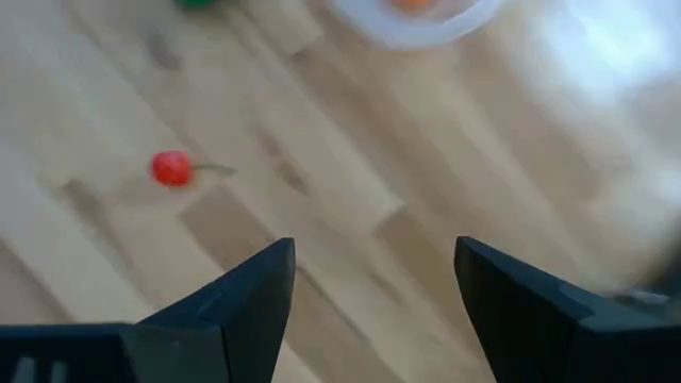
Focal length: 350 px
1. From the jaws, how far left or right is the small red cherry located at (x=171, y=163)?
13.4 centimetres to the left
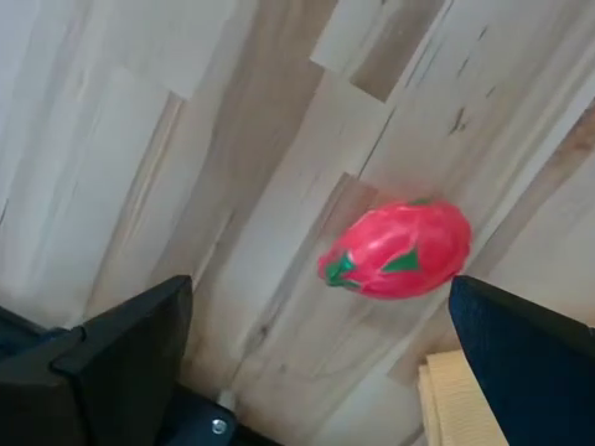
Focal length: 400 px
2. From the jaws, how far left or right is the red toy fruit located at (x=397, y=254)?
3.6 centimetres to the right
